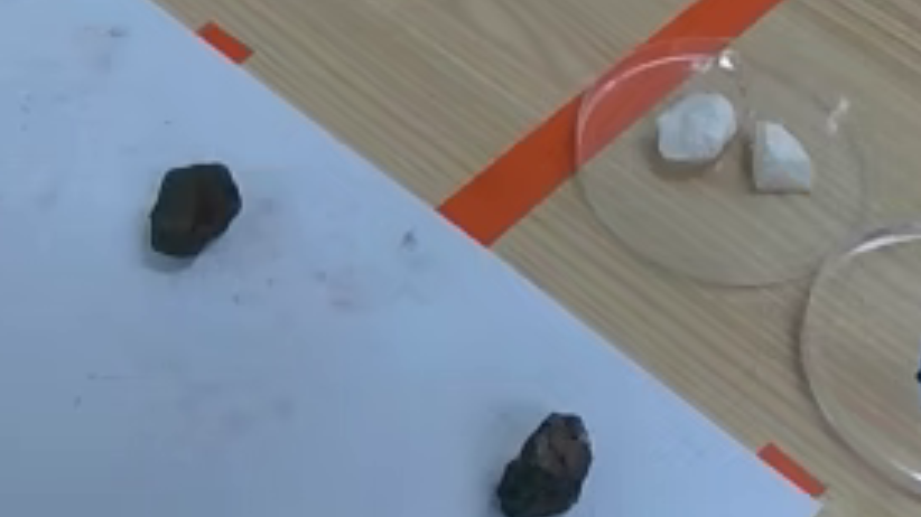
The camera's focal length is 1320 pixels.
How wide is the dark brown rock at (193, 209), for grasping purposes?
22 mm
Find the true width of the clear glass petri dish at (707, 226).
89 mm
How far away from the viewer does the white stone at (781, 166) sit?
393 mm
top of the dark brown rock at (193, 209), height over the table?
16 mm
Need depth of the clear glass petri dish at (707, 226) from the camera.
391 mm
